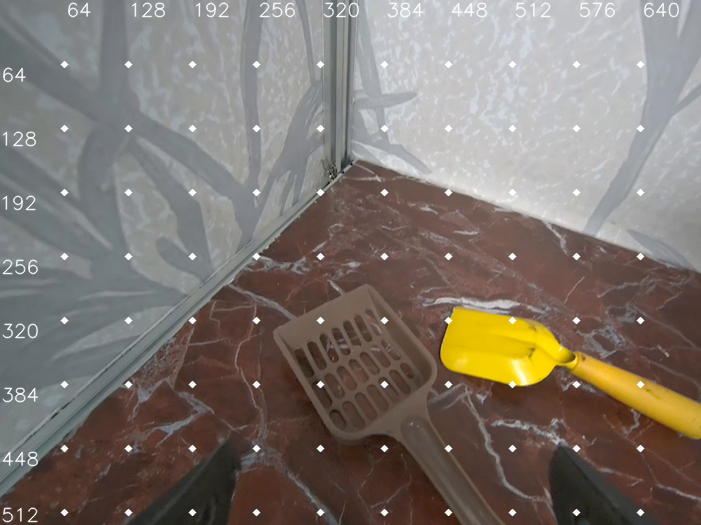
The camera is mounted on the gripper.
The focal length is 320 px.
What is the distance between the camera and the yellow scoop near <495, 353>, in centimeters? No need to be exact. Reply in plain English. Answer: Approximately 25 cm.
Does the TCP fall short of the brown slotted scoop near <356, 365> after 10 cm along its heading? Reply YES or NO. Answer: YES
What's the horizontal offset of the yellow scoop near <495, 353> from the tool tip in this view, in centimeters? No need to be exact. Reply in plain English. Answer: 8 cm right.
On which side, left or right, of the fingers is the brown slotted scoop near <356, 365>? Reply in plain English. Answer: That's left.
